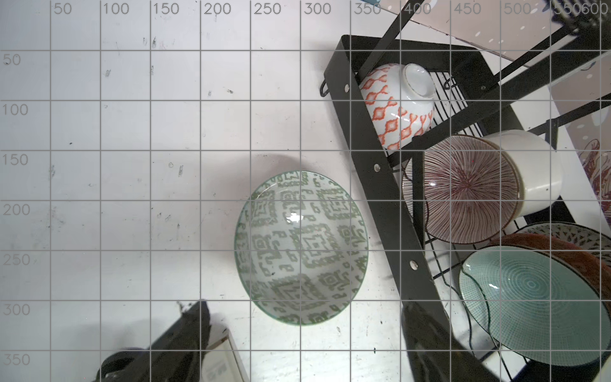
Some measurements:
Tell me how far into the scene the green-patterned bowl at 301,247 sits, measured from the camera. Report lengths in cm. 22.6 centimeters
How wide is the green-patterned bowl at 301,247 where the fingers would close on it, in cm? 11.7 centimeters
